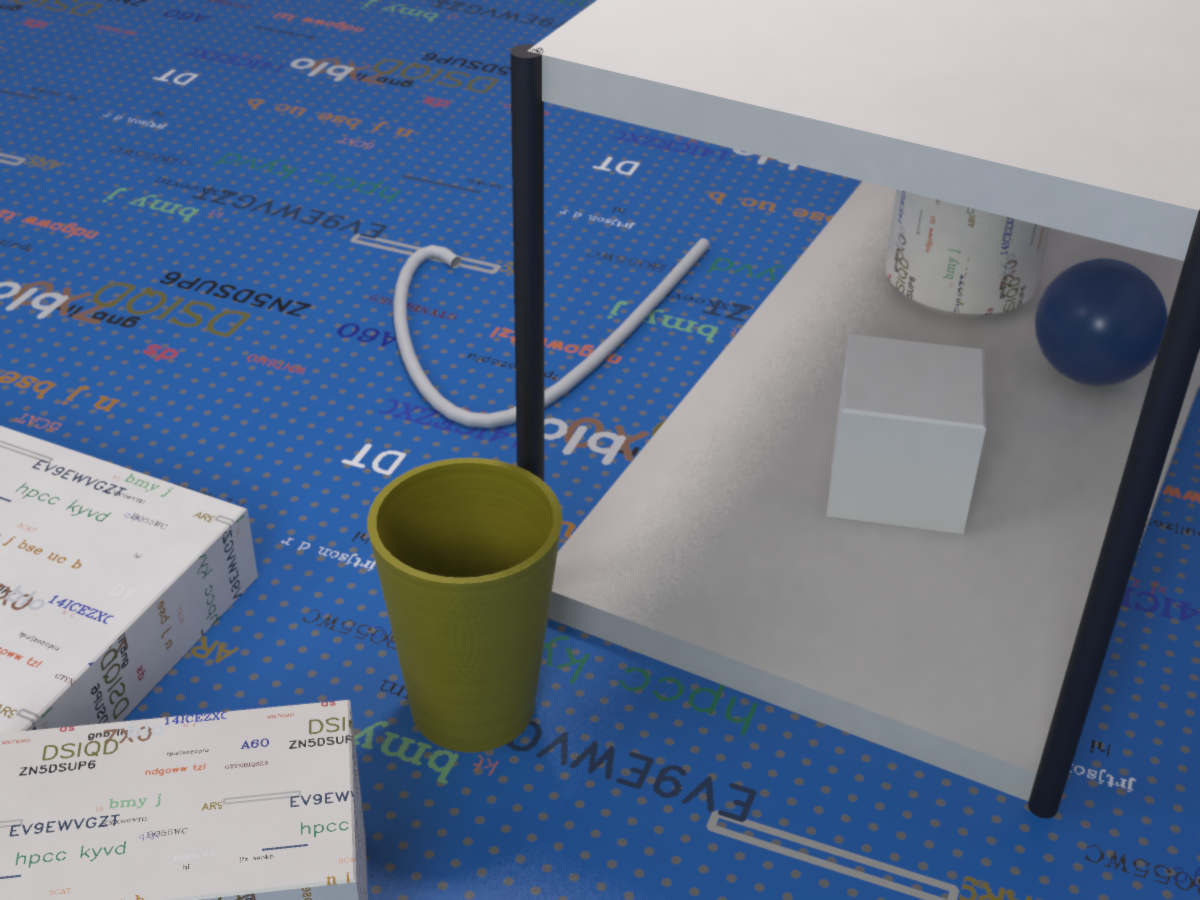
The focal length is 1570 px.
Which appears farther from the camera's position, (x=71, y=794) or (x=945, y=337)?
(x=945, y=337)

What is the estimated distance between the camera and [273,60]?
3.449 ft

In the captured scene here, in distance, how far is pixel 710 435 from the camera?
70.6 cm

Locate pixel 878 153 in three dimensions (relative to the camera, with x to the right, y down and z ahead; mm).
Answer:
(80, -85, 451)

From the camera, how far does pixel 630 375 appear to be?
76.9 cm

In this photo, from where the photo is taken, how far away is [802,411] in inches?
28.43

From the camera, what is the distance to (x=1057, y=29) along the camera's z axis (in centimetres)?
51.0

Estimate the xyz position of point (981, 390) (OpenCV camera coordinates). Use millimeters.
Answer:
(156, -24, 639)

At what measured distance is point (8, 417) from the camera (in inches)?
28.82

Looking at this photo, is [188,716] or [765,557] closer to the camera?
[188,716]

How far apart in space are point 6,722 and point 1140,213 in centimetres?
39.7

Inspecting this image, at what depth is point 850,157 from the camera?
17.94 inches

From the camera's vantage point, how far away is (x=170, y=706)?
59.1cm

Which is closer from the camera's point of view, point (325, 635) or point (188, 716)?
point (188, 716)

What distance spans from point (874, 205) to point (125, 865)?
577 millimetres

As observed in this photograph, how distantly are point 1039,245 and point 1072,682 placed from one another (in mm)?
314

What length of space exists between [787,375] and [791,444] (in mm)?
54

